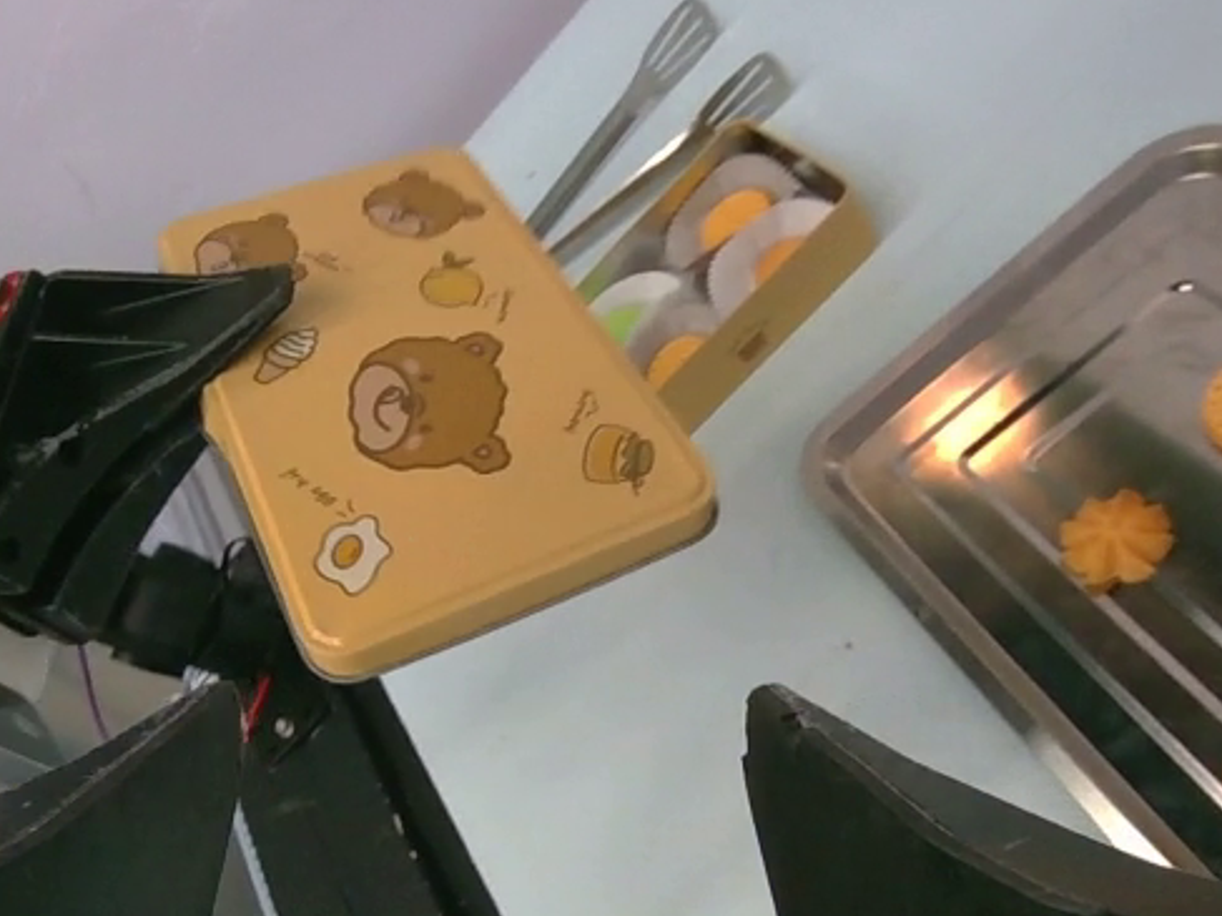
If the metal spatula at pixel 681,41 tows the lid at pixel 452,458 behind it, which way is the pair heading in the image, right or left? right
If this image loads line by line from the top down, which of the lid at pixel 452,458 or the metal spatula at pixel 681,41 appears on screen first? the metal spatula
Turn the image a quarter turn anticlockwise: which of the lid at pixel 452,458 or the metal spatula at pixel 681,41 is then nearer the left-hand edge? the metal spatula
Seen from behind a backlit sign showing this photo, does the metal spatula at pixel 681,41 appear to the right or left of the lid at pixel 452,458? left
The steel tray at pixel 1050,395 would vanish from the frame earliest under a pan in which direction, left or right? left
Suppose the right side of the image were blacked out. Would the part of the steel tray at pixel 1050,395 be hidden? yes
